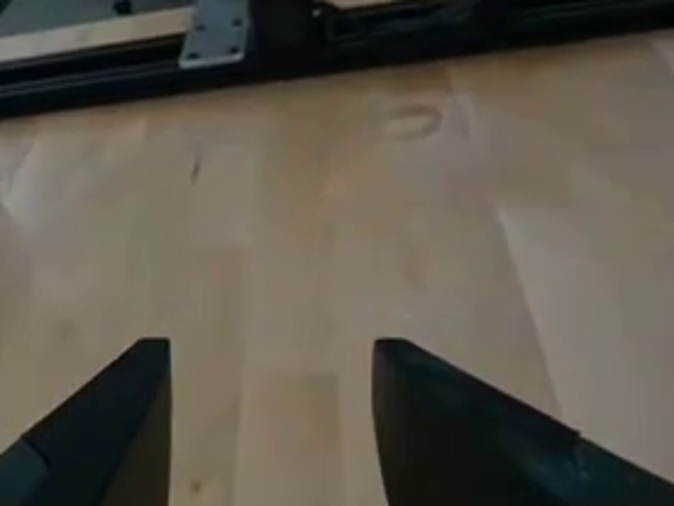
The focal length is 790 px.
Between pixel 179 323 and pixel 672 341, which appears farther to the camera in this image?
pixel 179 323

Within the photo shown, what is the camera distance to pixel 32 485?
0.203ft

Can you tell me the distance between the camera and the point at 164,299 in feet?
1.342

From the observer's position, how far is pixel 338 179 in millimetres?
480

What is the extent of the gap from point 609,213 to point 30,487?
15.91 inches

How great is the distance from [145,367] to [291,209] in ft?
1.224

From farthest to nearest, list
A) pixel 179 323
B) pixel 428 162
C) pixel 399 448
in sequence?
pixel 428 162, pixel 179 323, pixel 399 448

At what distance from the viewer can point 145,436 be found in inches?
3.09

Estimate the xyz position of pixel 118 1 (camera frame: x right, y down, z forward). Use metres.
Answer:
(-0.838, -0.968, 2.927)

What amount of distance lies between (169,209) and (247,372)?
15.1cm

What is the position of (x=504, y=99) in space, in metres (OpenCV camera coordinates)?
(0.105, -0.099, 0.533)

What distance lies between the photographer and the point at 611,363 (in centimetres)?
35.2

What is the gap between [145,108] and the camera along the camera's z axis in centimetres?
58.3

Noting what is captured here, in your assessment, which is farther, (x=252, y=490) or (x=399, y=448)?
(x=252, y=490)

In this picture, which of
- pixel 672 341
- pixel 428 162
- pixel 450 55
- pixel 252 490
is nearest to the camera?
pixel 252 490

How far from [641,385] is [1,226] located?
0.369 meters

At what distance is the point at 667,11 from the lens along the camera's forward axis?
1.897 feet

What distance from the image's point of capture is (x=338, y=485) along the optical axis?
0.314 m

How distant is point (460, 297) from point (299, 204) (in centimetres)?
12.0

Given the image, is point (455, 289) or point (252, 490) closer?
point (252, 490)

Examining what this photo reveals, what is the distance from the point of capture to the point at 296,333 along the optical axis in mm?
381

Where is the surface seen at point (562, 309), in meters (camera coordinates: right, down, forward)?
(0.099, 0.025, 0.379)

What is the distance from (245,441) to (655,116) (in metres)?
0.319
